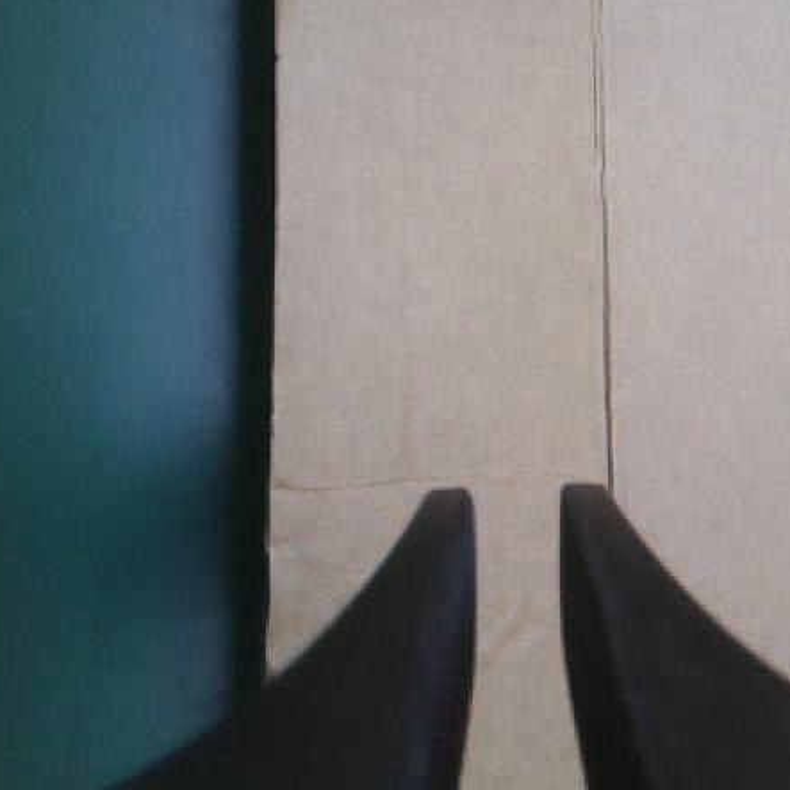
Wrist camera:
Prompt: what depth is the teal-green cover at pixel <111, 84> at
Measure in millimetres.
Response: 186

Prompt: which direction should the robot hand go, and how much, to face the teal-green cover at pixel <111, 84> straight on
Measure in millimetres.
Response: 84 left and 52 up

